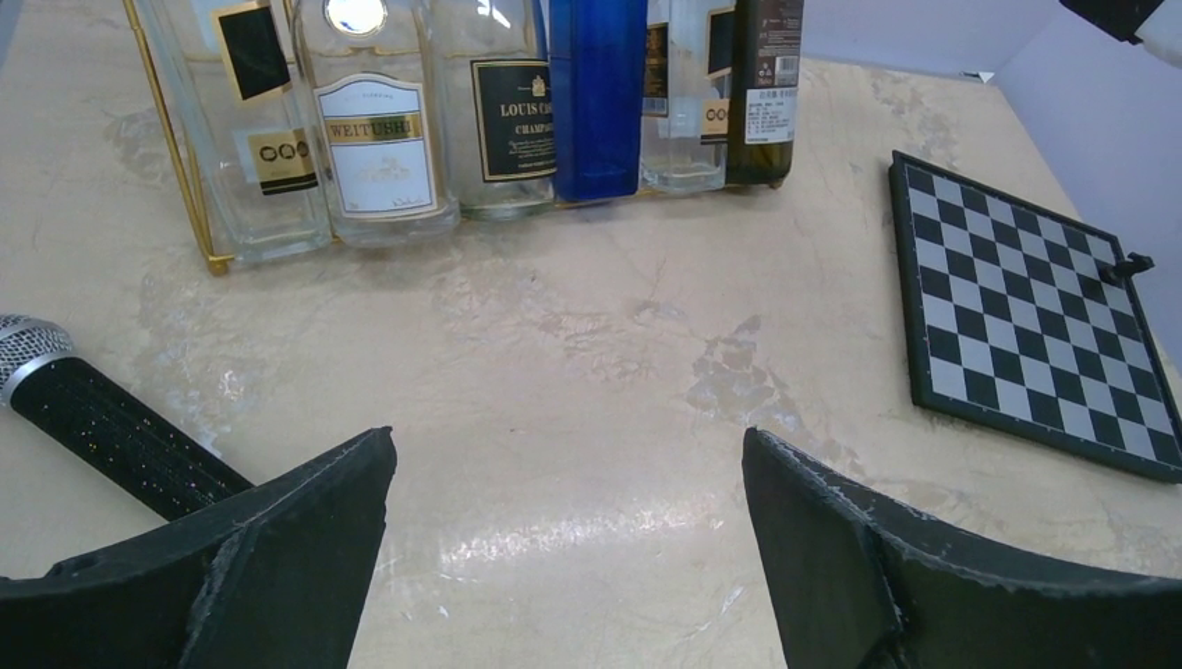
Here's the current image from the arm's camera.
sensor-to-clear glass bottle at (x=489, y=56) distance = 39.9 centimeters
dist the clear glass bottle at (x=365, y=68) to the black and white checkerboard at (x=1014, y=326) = 62.3 centimeters
